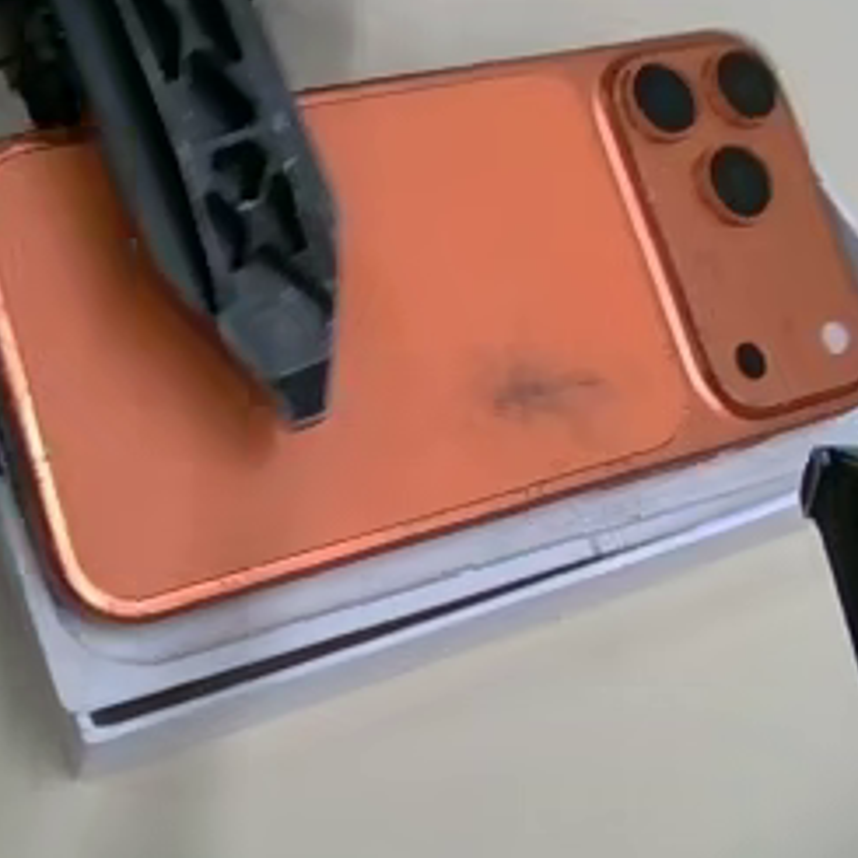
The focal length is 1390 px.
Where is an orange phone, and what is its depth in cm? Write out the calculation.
Position in the image: (593, 267)
Edge pixels: (350, 87), (478, 521)
Apparent size = √((478 - 350)² + (521 - 87)²) = 452 px
Real size ≈ 7.2 cm
Depth = focal length · real size / apparent size = 1390 · 7.2 / 452 = 22.1 cm
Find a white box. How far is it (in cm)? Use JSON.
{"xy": [145, 688], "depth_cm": 20.3}
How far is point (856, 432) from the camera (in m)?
0.251
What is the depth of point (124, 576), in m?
0.187
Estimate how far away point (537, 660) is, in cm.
23.7
